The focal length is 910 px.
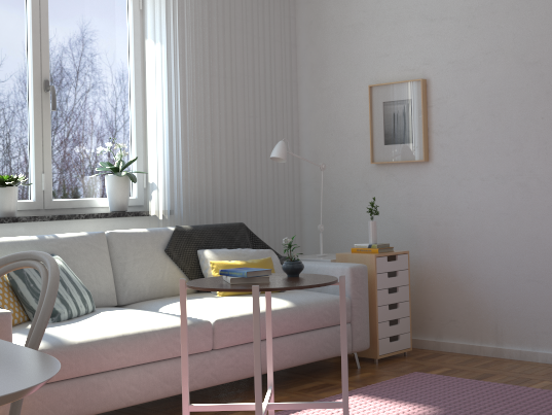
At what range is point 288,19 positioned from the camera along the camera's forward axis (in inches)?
250

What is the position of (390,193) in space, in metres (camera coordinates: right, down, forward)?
(0.75, -0.10, 6.00)

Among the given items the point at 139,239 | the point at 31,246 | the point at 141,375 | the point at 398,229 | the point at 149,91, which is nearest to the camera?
the point at 141,375

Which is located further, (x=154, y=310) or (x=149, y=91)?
(x=149, y=91)

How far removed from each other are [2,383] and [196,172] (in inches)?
174

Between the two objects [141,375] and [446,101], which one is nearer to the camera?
[141,375]

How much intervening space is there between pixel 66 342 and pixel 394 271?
8.02 ft

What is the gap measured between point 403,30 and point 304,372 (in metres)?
2.28

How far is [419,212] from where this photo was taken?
19.2 ft

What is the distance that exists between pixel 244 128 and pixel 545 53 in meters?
1.99

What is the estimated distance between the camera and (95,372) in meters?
3.92

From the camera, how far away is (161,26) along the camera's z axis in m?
5.52

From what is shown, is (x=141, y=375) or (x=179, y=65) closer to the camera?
(x=141, y=375)

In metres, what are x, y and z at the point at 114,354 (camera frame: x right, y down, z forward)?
(-0.69, 0.63, 3.98)

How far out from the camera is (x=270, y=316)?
13.3ft

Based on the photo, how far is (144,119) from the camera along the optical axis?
5824 millimetres

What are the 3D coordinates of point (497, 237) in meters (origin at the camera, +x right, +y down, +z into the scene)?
(1.33, 0.18, 5.46)

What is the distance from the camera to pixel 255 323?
3.40 meters

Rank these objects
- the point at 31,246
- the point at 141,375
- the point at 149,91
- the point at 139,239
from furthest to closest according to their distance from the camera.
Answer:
the point at 149,91, the point at 139,239, the point at 31,246, the point at 141,375

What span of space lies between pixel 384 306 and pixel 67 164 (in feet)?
6.78

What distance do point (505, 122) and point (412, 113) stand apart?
65 cm

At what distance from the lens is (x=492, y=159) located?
5458mm

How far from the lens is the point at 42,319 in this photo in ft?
5.98
